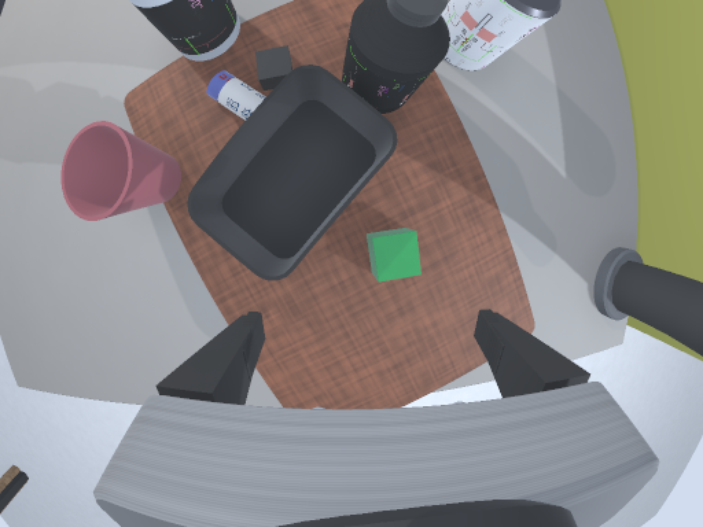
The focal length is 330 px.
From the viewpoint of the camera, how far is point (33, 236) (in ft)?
0.826

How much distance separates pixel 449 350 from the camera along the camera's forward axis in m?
0.313

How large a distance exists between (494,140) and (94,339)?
1.537 ft

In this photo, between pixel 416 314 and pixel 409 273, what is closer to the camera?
pixel 409 273

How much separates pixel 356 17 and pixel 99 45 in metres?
0.293

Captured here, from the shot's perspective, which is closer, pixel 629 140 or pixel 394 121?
pixel 394 121

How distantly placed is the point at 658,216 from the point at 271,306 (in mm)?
548

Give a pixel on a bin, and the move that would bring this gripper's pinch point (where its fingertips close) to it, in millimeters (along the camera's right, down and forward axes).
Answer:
(291, 170), offset (-59, -104, 134)

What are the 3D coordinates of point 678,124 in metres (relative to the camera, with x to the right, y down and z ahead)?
(0.458, -0.195, 0.265)

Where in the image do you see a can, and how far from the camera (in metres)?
(490, 28), 0.182 metres

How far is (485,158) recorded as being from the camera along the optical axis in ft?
0.926

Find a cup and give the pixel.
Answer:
[106, 173]

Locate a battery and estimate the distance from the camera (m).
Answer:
(234, 94), 0.229 m

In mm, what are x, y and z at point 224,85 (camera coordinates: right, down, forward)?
(-103, -144, 226)

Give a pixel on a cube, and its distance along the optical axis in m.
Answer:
[272, 66], 0.226 m

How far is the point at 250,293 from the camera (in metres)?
0.285

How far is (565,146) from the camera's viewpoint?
286 millimetres

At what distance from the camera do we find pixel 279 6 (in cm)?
23.9

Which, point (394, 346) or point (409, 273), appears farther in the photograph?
point (394, 346)

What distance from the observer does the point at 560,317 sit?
1.055 feet

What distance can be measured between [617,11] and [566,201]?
0.406 metres

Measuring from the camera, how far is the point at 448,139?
275mm

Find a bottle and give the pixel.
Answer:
[394, 50]
